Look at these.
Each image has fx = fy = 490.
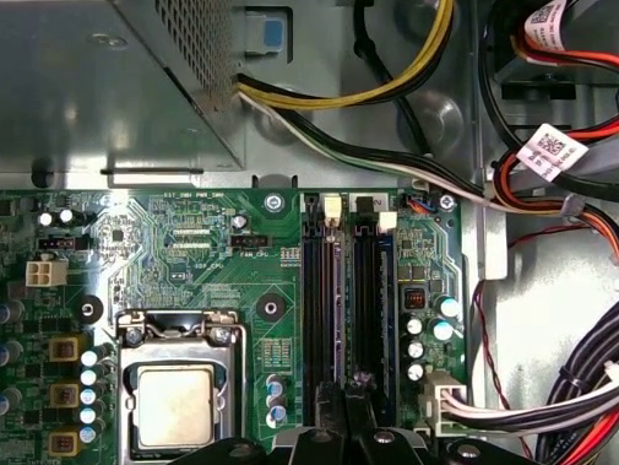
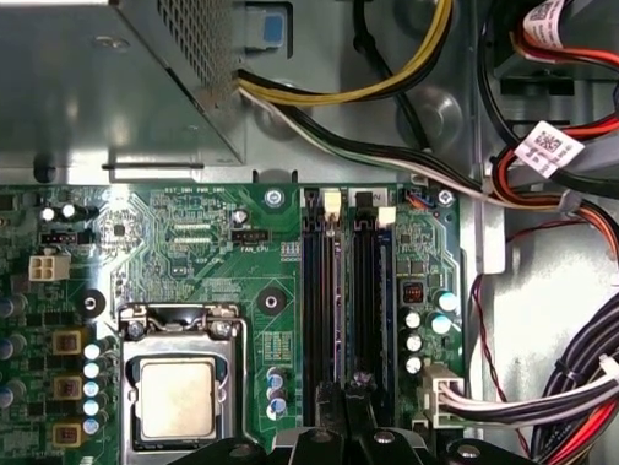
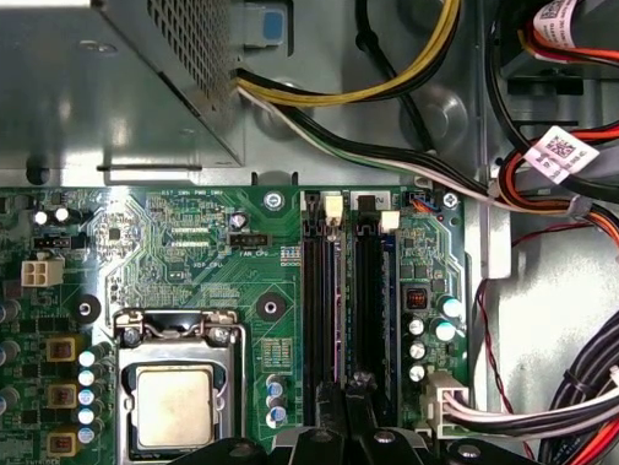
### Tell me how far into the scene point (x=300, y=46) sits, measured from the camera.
8.4 inches

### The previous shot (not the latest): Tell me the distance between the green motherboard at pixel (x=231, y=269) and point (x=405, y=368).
3.2 inches

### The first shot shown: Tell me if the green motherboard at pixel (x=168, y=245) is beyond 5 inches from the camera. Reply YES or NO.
YES

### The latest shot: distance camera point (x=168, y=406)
7.7 inches

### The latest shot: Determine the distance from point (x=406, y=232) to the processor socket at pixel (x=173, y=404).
4.6 inches

